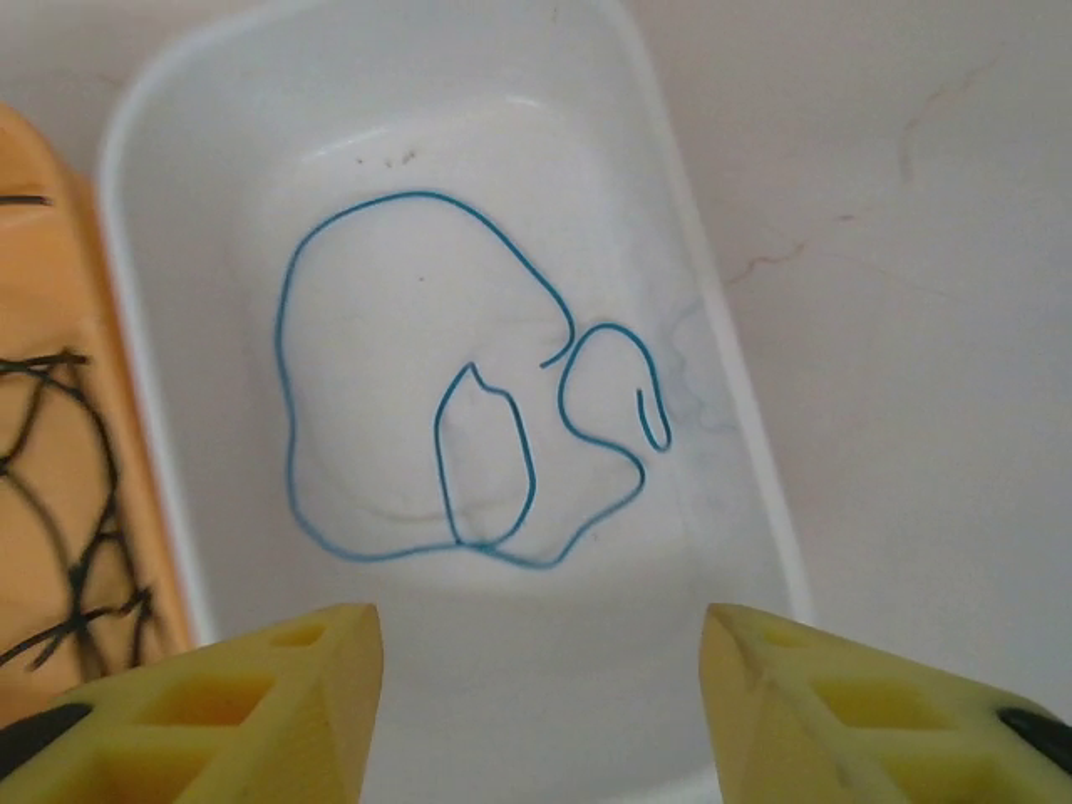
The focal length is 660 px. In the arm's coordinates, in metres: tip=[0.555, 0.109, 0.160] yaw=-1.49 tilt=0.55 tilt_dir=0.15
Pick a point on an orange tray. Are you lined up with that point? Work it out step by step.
Orange tray: pixel (84, 545)
Where the gripper would land: (557, 527)
Offset right in the picture ≈ -0.176 m
Offset up in the picture ≈ -0.009 m
Picture right, in the arm's axes = (cos(yaw), sin(yaw)) = (cos(-1.49), sin(-1.49)) = (0.081, -0.997)
Picture up, in the arm's axes = (-sin(yaw), cos(yaw)) = (0.997, 0.081)
Move = offset right · picture right + offset up · picture up = -0.176 · (0.081, -0.997) + (-0.009) · (0.997, 0.081) = (-0.023, 0.175) m
Target = tip + move = (0.555, 0.109) + (-0.023, 0.175) = (0.532, 0.284) m
Distance to move = √((-0.023)² + 0.175²) = 0.177 m
Lined up (within 0.02 m)? 0.177 ≥ 0.02, so no
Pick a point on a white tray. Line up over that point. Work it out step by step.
White tray: pixel (538, 685)
Where the gripper would land: (557, 527)
Offset right in the picture ≈ -0.007 m
Offset up in the picture ≈ -0.056 m
Picture right, in the arm's axes = (cos(yaw), sin(yaw)) = (cos(-1.49), sin(-1.49)) = (0.081, -0.997)
Picture up, in the arm's axes = (-sin(yaw), cos(yaw)) = (0.997, 0.081)
Move = offset right · picture right + offset up · picture up = -0.007 · (0.081, -0.997) + (-0.056) · (0.997, 0.081) = (-0.056, 0.002) m
Target = tip + move = (0.555, 0.109) + (-0.056, 0.002) = (0.499, 0.111) m
Distance to move = √((-0.056)² + 0.002²) = 0.056 m
Lined up before moving (within 0.02 m)? 0.056 ≥ 0.02, so no
